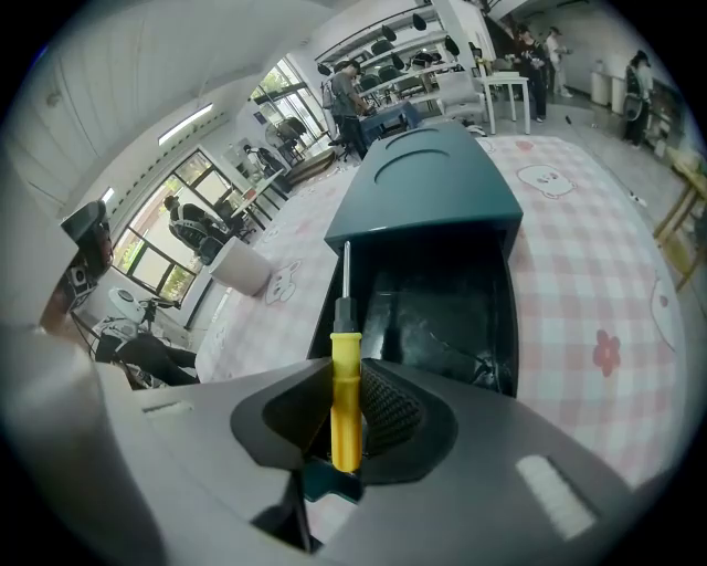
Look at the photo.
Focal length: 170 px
**Question:** Give the pixel coordinates of a teal lid. Write "None" for anything that's not in the picture.
**Answer:** (424, 182)

